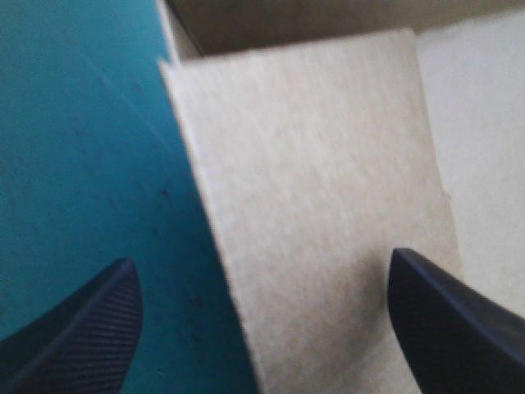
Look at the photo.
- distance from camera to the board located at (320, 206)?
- 0.111 meters.
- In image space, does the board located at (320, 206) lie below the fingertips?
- No.
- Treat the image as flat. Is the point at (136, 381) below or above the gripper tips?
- Below.
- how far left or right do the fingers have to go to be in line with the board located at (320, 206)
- Right by 0.015 meters.
